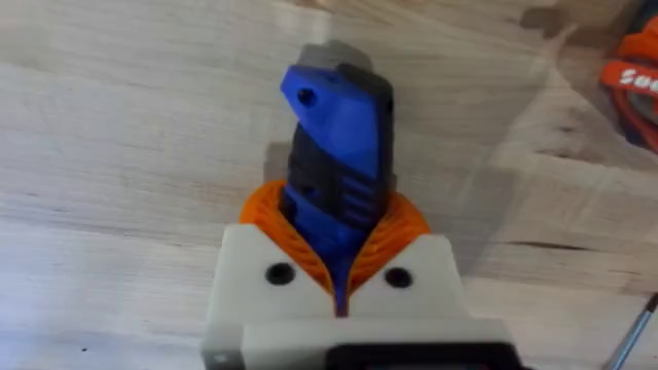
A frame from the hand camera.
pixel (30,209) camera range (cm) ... 19.9
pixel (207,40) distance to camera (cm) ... 15.8
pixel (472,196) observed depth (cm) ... 20.7
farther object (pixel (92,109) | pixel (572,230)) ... pixel (572,230)
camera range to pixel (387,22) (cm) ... 15.7
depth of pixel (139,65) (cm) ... 16.2
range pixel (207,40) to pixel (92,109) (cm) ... 6.4
